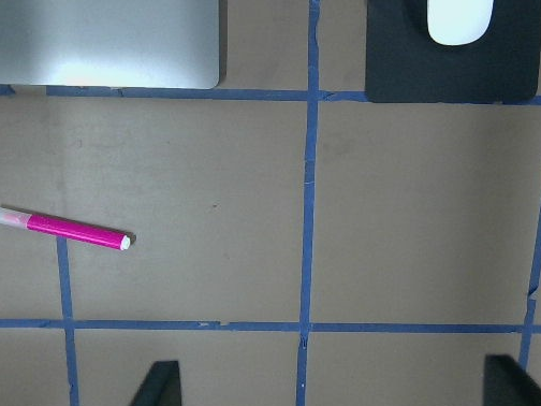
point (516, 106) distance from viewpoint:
47.0cm
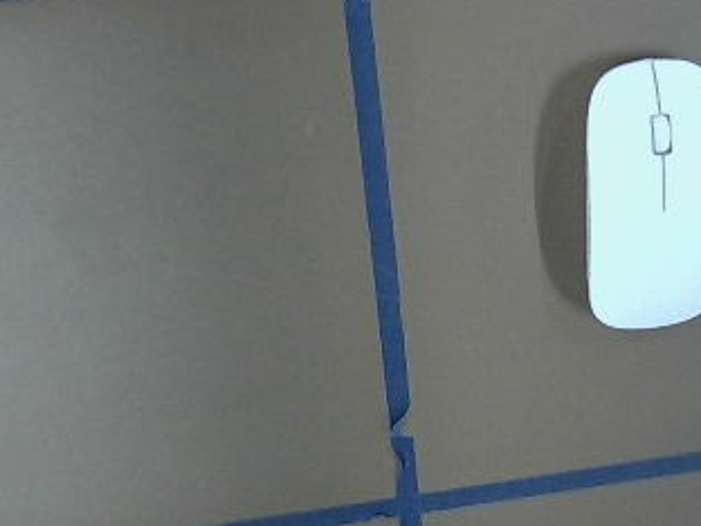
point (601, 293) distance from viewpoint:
41.6cm
